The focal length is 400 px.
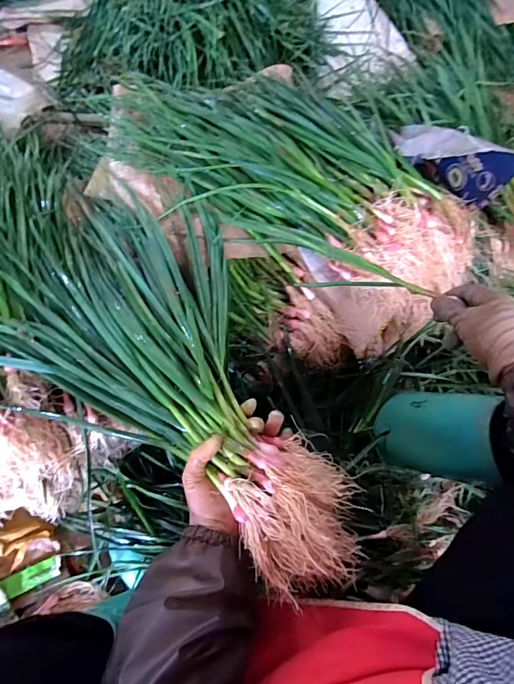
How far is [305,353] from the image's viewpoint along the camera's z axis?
63.2 cm

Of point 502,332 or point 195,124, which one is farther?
point 195,124

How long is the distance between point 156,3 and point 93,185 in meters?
0.67

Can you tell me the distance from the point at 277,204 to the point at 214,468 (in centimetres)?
40.0

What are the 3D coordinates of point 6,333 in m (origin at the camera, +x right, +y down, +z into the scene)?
(-0.344, -0.011, 0.552)

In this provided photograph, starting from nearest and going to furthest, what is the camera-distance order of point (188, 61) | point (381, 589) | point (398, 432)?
point (381, 589) < point (398, 432) < point (188, 61)

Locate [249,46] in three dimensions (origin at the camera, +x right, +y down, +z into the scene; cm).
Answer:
(-2.0, -77.8, 105.8)

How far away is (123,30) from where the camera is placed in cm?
110.9

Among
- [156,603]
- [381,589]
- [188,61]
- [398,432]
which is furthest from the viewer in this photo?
[188,61]

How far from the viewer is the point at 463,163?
2.148 ft

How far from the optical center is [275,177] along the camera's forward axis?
0.61 metres

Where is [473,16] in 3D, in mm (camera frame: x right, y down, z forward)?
(708, -1063, 1313)

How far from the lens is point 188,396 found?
45.9cm

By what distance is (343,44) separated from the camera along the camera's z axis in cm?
119.7

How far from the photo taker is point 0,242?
60.7 cm

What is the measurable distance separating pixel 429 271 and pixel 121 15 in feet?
3.69

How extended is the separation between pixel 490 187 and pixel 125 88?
2.407 ft

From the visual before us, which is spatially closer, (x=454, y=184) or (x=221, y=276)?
(x=221, y=276)

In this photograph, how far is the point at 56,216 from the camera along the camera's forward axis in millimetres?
671

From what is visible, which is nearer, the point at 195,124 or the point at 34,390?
the point at 34,390

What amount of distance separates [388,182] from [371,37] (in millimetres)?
817

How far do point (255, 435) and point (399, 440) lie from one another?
0.29 meters

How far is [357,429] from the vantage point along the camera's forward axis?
0.66m
